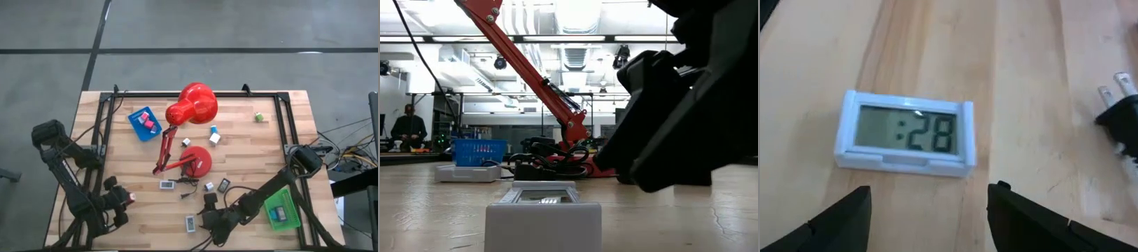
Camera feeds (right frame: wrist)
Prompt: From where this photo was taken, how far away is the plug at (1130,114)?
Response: about 5.6in

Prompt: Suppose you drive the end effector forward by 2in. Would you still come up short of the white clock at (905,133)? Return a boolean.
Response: false

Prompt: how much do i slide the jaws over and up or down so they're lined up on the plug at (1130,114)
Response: right: 3.9in, up: 0.9in

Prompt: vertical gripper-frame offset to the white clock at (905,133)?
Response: up: 0.7in

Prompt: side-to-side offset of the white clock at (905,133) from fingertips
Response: left: 0.5in

